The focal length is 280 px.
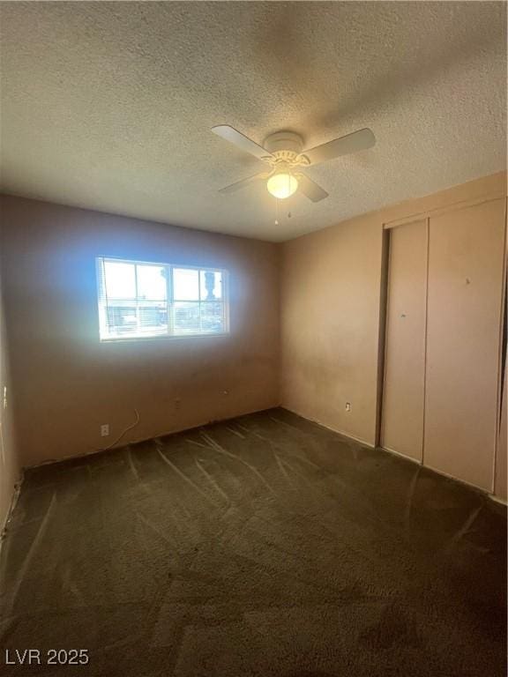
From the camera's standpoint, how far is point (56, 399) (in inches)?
107

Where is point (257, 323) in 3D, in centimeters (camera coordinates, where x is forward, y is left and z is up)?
(403, -4, 21)

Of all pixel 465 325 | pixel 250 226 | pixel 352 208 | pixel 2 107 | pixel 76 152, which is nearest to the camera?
pixel 2 107

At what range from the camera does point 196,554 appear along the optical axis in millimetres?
1694

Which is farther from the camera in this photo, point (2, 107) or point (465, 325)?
point (465, 325)

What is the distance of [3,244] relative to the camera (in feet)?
7.95

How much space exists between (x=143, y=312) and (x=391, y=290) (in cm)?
269

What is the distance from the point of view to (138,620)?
4.33 feet

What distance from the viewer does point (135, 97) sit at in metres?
1.35

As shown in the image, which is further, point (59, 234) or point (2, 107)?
point (59, 234)

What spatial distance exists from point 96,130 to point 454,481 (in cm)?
363

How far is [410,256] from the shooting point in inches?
107

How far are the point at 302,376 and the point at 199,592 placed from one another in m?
2.79

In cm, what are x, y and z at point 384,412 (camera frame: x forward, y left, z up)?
(300, -139, -79)

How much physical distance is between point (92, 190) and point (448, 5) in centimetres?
246

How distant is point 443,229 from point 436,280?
442 mm

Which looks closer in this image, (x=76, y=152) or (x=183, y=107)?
(x=183, y=107)

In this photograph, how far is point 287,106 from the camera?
1413 millimetres

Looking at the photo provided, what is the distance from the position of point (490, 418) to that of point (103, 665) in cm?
282

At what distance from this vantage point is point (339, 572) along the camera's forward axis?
157 centimetres

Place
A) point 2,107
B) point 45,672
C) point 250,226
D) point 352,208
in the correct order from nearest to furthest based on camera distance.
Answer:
1. point 45,672
2. point 2,107
3. point 352,208
4. point 250,226

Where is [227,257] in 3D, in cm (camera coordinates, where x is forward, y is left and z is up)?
(370, 35, 106)

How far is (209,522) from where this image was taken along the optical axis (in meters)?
1.96
